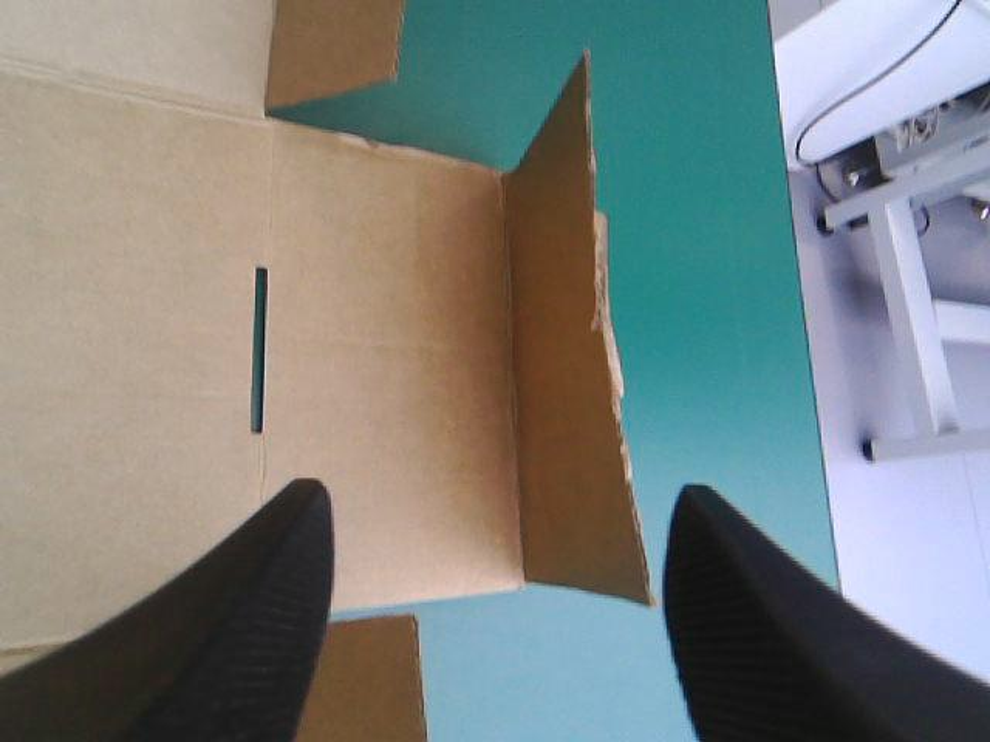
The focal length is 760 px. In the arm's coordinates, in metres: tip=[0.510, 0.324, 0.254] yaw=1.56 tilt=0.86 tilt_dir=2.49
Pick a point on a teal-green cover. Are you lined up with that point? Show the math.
Teal-green cover: pixel (537, 663)
Where the gripper would land, going straight down: (218, 548)
Offset right in the image ≈ 0.121 m
Offset up in the image ≈ -0.040 m
Image right, in the arm's axes = (cos(yaw), sin(yaw)) = (cos(1.56), sin(1.56)) = (0.011, 1.000)
Image up, in the arm's axes = (-sin(yaw), cos(yaw)) = (-1.000, 0.011)
Move = offset right × image right + offset up × image up = 0.121 × (0.011, 1.000) + (-0.040) × (-1.000, 0.011) = (0.041, 0.121) m
New position = tip + move = (0.510, 0.324) + (0.041, 0.121) = (0.551, 0.445) m
Distance to move = √(0.041² + 0.121²) = 0.128 m
Lined up (within 0.02 m)? 0.128 ≥ 0.02, so no
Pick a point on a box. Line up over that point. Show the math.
Box: pixel (256, 302)
Where the gripper would land, going straight down: (218, 548)
Offset right in the image ≈ 0.003 m
Offset up in the image ≈ 0.082 m
Image right, in the arm's axes = (cos(yaw), sin(yaw)) = (cos(1.56), sin(1.56)) = (0.011, 1.000)
Image up, in the arm's axes = (-sin(yaw), cos(yaw)) = (-1.000, 0.011)
Move = offset right × image right + offset up × image up = 0.003 × (0.011, 1.000) + 0.082 × (-1.000, 0.011) = (-0.082, 0.004) m
New position = tip + move = (0.510, 0.324) + (-0.082, 0.004) = (0.428, 0.328) m
Distance to move = √((-0.082)² + 0.004²) = 0.082 m
Lined up before moving (within 0.02 m)? 0.082 ≥ 0.02, so no
